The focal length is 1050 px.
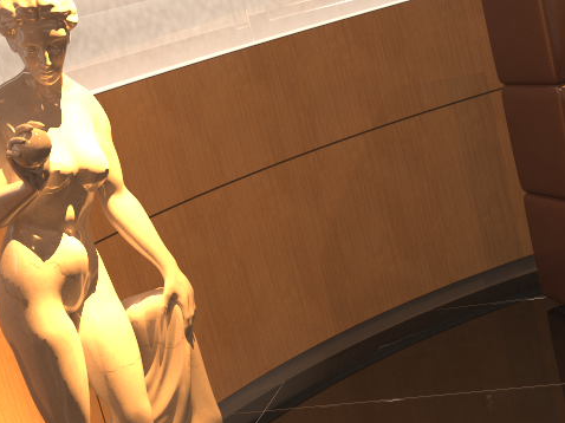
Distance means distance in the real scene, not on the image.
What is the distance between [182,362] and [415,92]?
235cm

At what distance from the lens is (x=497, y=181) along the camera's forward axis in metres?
5.13

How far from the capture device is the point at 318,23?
465cm

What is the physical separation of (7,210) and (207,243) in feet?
5.79

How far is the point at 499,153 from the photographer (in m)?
5.12

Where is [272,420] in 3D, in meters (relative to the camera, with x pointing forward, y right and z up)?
(4.25, -0.04, -0.84)

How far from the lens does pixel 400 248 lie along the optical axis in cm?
494

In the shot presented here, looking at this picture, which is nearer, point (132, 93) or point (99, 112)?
point (99, 112)

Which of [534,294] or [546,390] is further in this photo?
[534,294]

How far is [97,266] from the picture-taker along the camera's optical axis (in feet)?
9.52

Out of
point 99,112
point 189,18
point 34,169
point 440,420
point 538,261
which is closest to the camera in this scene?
point 34,169

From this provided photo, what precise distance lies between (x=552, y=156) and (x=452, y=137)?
2.39ft

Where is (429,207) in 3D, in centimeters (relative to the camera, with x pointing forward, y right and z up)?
(500, 69, 2)

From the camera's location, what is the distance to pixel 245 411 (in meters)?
4.40

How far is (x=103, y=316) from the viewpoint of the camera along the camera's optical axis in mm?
2867

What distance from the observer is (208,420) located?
121 inches

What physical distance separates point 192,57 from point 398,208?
1.28 meters

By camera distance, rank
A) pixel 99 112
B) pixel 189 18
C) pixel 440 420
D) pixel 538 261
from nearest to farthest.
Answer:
pixel 99 112
pixel 440 420
pixel 189 18
pixel 538 261

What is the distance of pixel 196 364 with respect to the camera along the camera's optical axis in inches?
120

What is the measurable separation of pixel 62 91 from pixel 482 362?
7.51 feet

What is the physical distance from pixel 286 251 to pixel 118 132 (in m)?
1.01

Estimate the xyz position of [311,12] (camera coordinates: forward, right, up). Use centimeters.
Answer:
(463, 12, 87)

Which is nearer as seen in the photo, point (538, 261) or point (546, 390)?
point (546, 390)
